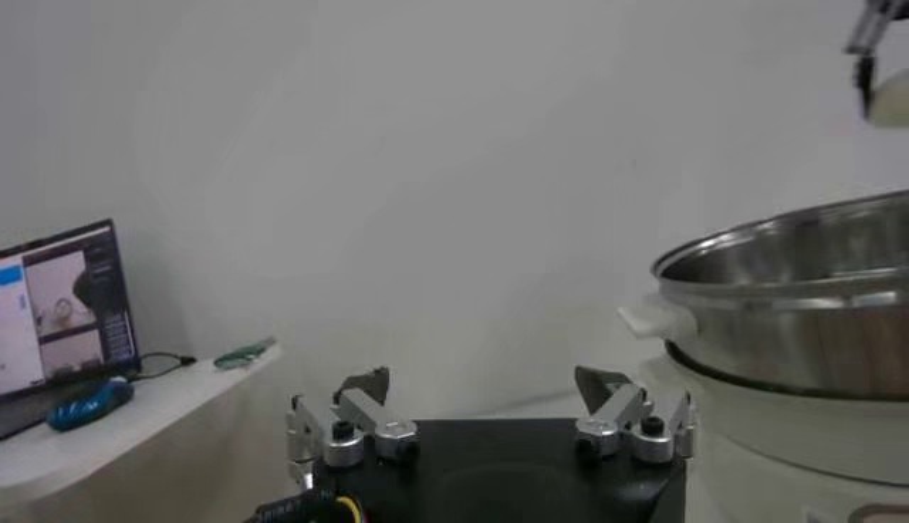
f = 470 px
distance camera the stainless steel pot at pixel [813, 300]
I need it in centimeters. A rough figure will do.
27 centimeters
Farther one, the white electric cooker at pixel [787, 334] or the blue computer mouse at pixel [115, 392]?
the blue computer mouse
